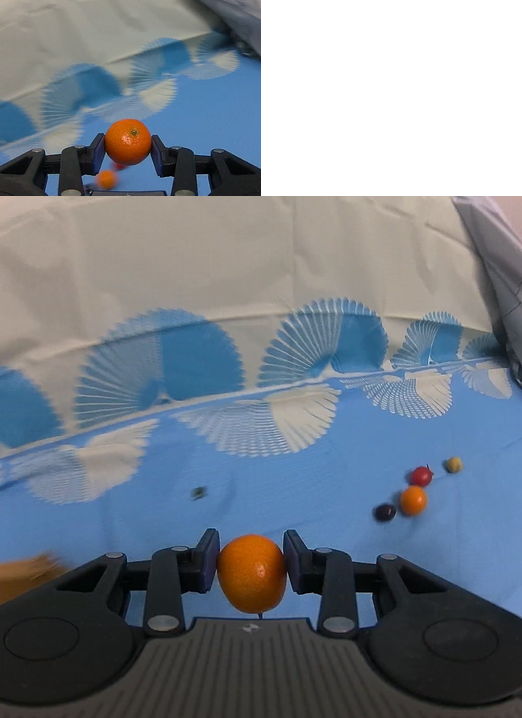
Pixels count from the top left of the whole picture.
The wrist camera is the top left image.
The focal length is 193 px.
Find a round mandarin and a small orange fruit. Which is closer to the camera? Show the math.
Round mandarin: pixel (128, 141), depth ~ 11.8 cm
Small orange fruit: pixel (106, 179), depth ~ 32.4 cm
Compare the depths: 11.8 < 32.4
Closer to the camera: round mandarin
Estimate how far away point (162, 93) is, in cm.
56.5
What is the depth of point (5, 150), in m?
0.48
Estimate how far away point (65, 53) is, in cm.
53.8
